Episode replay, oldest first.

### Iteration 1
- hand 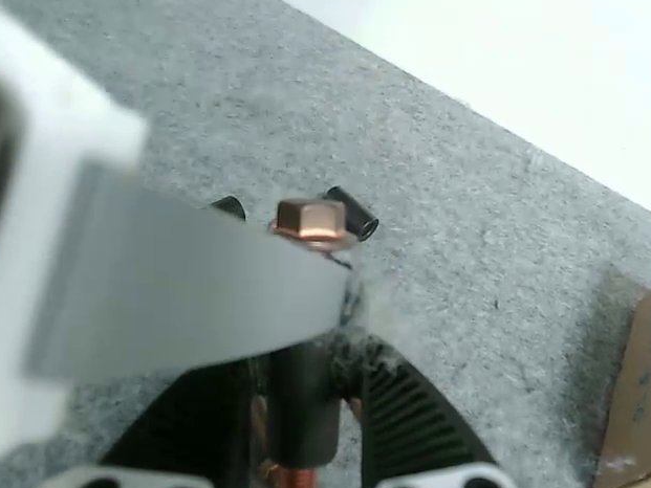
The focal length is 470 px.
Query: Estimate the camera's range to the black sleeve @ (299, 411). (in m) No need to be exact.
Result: 0.11

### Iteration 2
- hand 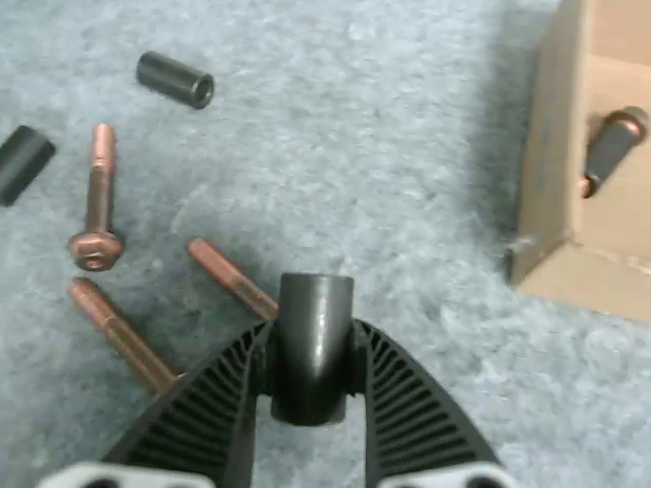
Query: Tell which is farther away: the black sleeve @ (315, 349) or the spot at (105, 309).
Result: spot at (105, 309)
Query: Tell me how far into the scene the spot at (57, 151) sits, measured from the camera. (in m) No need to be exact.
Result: 0.23
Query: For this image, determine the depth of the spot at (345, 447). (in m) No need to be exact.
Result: 0.17
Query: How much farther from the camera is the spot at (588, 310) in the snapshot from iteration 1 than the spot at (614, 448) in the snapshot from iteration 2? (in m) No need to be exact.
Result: 0.12
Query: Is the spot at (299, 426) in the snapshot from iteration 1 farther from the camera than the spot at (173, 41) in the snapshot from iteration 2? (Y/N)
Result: N
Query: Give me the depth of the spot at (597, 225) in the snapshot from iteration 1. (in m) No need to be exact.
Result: 0.36
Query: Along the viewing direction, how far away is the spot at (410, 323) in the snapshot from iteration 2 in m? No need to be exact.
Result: 0.19
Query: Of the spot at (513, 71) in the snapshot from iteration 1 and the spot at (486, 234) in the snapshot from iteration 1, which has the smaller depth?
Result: spot at (486, 234) in the snapshot from iteration 1
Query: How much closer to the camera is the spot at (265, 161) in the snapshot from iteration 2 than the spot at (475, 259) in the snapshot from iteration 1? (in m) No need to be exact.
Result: 0.07
